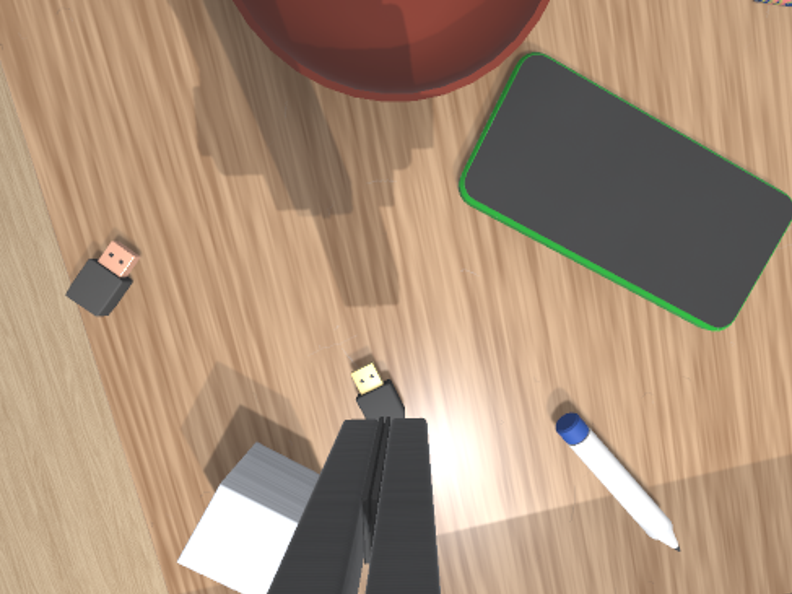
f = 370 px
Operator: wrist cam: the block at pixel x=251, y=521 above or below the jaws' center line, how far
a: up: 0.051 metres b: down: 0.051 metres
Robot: b
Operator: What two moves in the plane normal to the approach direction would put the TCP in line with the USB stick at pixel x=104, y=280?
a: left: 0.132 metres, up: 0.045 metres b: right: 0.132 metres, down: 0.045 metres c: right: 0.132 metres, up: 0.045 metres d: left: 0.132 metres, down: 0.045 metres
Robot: a
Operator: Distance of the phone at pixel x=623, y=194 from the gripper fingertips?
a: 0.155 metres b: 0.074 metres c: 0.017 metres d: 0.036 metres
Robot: a
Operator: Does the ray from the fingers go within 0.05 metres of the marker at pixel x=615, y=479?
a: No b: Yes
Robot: a
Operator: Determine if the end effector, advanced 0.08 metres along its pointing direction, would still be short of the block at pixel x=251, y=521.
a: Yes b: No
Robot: b
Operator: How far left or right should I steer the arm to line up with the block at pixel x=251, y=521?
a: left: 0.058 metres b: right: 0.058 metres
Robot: a
